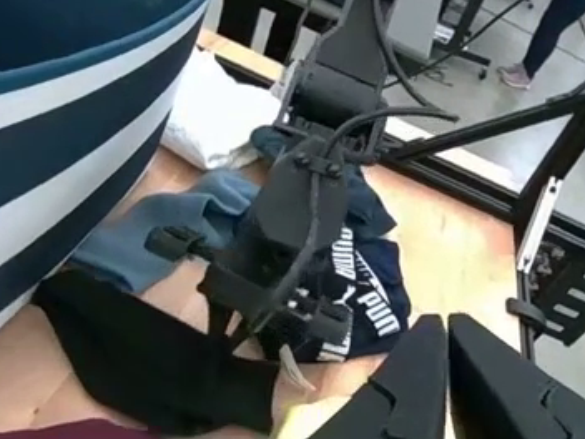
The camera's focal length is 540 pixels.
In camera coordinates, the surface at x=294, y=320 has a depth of 47 centimeters.
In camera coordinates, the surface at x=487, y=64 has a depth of 385 centimeters.
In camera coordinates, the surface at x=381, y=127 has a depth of 43 centimeters.
